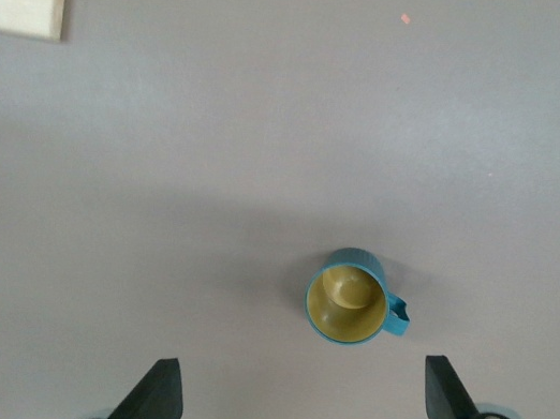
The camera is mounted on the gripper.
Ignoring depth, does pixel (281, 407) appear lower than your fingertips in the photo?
Yes
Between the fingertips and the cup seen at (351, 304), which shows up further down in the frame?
The fingertips
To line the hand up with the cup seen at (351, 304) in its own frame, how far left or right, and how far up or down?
Right 0.037m and down 0.083m
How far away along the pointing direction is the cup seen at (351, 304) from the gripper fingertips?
0.309m
